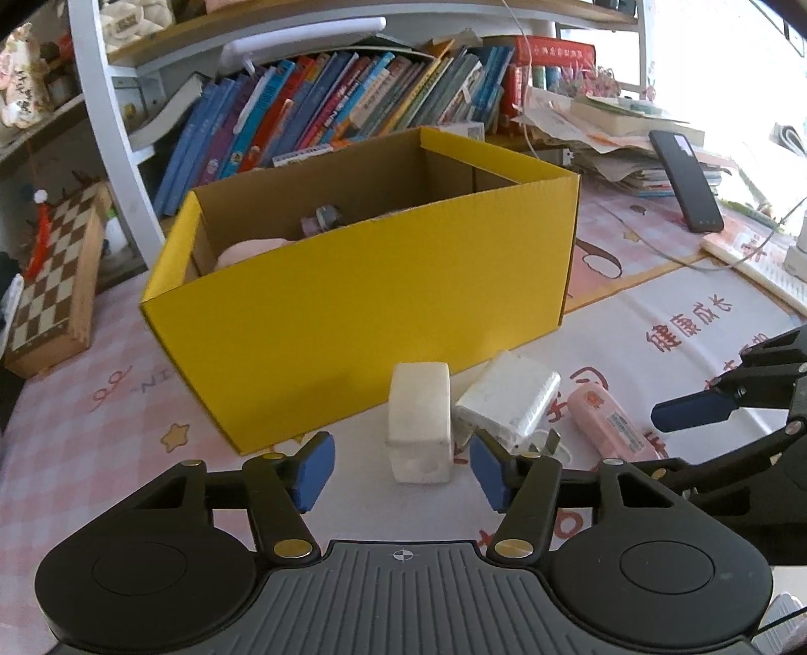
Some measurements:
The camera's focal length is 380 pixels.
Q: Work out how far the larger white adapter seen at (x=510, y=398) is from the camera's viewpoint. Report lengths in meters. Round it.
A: Around 0.19 meters.
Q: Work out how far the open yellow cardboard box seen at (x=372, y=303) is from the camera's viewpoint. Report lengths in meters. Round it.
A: Around 0.18 meters.
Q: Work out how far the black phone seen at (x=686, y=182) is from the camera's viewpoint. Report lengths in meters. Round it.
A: Around 0.37 meters.
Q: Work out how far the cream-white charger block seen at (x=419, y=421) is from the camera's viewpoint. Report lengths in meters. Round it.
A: Around 0.17 meters.
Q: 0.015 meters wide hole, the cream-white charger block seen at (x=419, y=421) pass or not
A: No.
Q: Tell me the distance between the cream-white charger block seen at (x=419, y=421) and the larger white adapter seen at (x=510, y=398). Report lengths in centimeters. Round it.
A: Around 5 centimeters.
